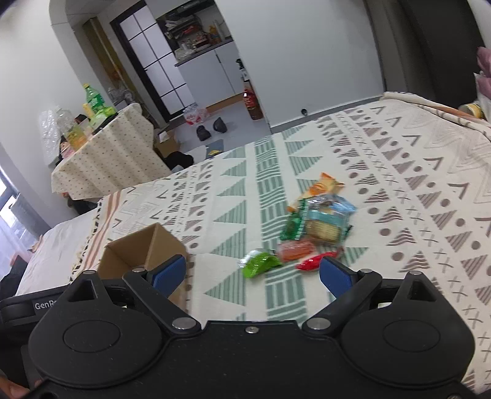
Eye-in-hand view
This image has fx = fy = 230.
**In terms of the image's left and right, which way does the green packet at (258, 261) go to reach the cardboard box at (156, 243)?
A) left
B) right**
A

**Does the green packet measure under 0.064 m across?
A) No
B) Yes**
B

